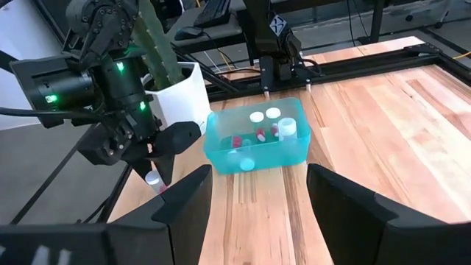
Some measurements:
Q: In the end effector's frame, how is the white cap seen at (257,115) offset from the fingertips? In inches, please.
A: 0.9 inches right, 3.0 inches down and 13.7 inches forward
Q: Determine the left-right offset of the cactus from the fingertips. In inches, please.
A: 7.0 inches left
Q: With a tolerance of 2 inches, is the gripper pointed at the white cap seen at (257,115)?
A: No
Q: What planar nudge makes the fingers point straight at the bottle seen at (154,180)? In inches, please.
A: 5.9 inches left and 6.0 inches down
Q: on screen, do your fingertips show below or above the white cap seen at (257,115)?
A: Below
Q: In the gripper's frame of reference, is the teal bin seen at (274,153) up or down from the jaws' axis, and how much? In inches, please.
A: 4.7 inches down
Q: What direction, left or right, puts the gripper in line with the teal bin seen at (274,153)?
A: Right
